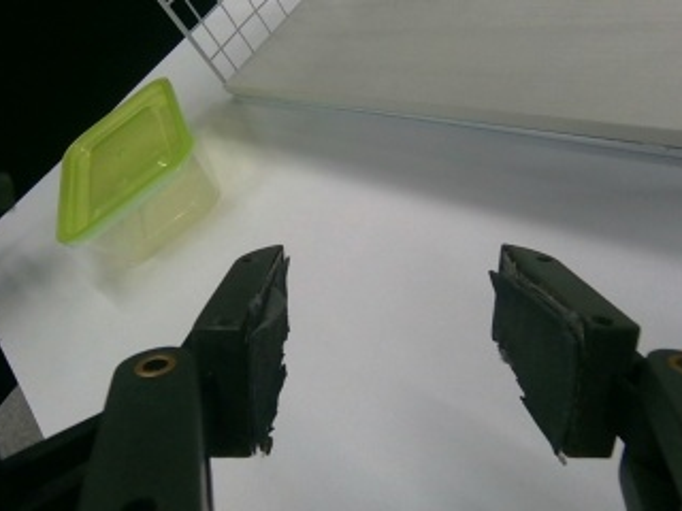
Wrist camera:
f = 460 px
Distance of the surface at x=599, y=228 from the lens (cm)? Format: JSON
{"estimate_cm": 19.0}
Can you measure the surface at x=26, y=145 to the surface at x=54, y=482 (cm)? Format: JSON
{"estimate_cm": 109.0}
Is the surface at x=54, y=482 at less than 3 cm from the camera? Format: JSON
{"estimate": false}
